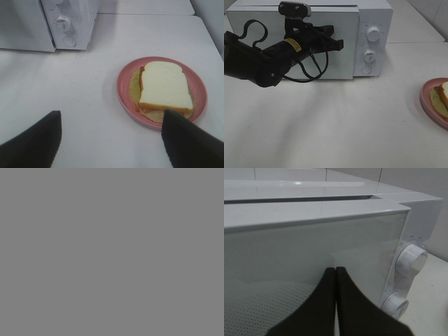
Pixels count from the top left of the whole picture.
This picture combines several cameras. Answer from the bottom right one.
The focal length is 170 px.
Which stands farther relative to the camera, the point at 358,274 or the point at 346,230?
the point at 358,274

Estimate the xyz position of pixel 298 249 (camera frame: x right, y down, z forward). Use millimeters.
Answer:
(-21, 3, 101)

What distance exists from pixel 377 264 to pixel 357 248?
41 mm

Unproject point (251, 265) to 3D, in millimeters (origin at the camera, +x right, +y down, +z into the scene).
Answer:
(-42, 11, 88)

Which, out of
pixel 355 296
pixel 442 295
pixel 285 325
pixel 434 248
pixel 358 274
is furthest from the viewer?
pixel 434 248

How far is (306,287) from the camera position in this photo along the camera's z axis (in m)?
0.118

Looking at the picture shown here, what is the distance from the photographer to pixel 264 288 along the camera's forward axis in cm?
9.9

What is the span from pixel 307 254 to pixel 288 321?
0.158ft

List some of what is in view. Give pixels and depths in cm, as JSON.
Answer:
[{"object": "microwave door", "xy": [294, 259], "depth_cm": 10.2}, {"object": "dotted grey door", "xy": [294, 283], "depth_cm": 11.0}]

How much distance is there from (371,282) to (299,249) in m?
0.096

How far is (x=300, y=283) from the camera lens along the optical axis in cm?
11.3

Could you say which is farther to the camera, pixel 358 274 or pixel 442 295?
pixel 442 295

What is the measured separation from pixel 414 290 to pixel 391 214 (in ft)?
1.244

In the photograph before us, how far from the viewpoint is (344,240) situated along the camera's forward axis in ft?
0.391

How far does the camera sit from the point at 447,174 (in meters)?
0.522

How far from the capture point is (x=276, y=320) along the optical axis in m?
0.115

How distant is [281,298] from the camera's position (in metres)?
0.109

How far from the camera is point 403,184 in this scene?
62.2 centimetres
